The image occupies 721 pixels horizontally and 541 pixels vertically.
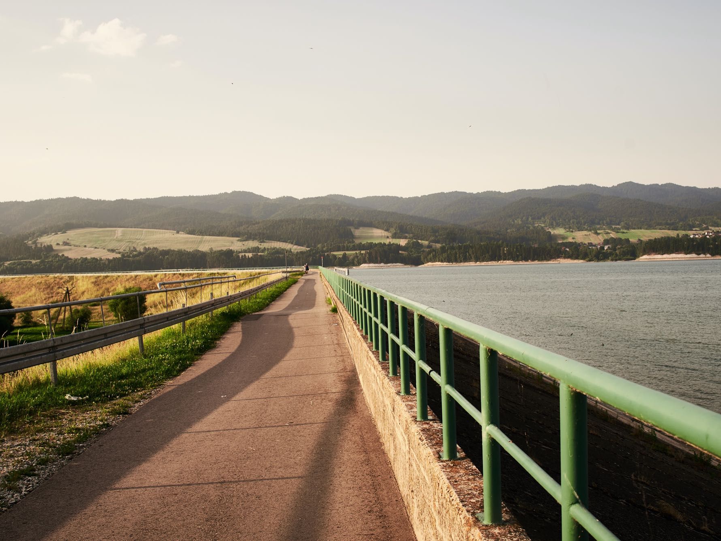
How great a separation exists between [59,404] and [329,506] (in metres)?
5.07

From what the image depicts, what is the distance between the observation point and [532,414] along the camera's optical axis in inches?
377

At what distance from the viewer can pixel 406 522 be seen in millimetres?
4359

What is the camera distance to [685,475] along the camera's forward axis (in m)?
9.04

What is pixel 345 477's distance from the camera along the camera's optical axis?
5312 mm

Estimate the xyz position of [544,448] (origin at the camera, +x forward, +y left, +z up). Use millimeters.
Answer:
(7916, -2406, -2329)

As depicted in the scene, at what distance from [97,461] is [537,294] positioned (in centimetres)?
5987

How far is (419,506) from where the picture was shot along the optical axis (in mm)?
4090

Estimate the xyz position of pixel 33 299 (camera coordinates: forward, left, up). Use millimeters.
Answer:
(52470, 28303, -2512)

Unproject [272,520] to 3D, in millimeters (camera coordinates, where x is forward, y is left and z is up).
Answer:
(4386, 641, -1808)

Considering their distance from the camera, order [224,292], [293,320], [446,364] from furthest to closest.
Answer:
1. [224,292]
2. [293,320]
3. [446,364]

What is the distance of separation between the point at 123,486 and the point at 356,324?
6.16 metres

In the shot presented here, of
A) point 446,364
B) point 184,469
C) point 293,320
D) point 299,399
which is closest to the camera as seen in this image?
point 446,364

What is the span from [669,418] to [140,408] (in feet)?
25.6

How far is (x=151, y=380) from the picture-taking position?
9.92m

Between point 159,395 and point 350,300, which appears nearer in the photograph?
point 159,395

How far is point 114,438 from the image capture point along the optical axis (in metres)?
6.67

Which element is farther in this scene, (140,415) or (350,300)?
(350,300)

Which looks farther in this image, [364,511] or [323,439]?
[323,439]

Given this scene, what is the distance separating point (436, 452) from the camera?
3.91 metres

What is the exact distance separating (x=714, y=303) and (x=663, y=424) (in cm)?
5312

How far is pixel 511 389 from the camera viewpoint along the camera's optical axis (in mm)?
11729

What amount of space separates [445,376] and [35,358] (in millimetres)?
6934
